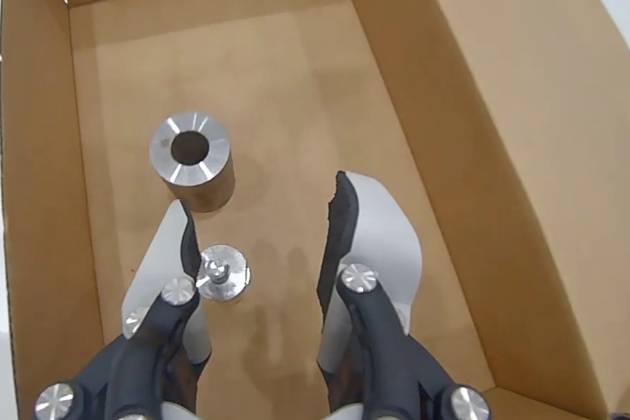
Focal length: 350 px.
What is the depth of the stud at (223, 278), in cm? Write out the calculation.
Physical span: about 3.0 cm
Edges: (220, 302), (229, 246)
Span in the image = sqrt((229 - 220)^2 + (302 - 246)^2) = 57 px
Distance = focal length * physical span / span in the image = 350 * 3.0 / 57 = 18.4 cm
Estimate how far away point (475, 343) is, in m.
0.19
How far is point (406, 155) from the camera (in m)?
0.22
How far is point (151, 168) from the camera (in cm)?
21.2
